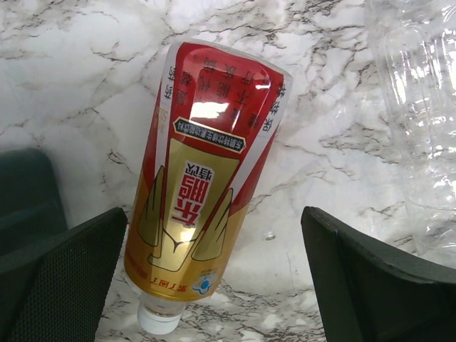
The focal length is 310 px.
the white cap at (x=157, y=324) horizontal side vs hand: left
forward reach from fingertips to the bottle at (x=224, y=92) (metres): 0.041
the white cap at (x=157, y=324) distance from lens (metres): 0.202
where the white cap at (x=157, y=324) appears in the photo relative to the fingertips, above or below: below
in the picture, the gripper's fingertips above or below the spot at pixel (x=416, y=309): above
